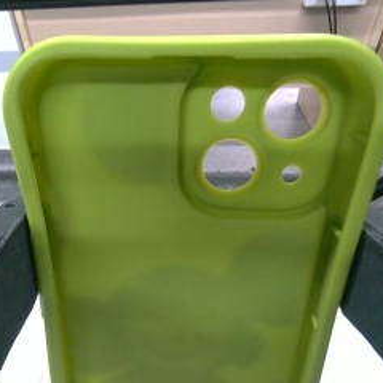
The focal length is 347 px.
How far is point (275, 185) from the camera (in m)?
0.078
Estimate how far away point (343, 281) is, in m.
0.078
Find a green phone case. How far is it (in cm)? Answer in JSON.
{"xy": [195, 238], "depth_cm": 8.3}
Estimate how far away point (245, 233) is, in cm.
8.2
